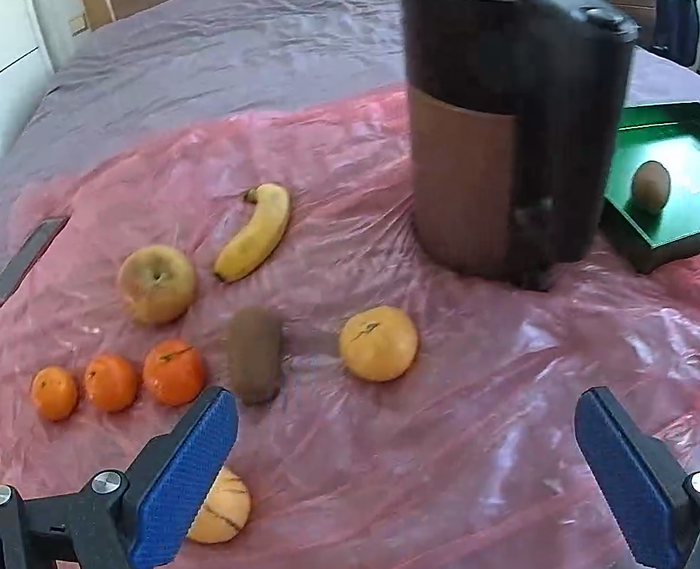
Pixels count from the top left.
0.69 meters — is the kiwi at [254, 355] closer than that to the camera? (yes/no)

Yes

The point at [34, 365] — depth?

0.327 meters, roughly.

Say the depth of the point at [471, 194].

0.278 meters or so.

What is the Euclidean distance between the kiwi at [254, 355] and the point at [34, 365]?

I'd say 0.243 meters.

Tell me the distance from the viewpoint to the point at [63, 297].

Looks like 0.378 meters.

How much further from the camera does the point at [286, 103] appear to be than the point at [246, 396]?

Something like 0.300 meters.

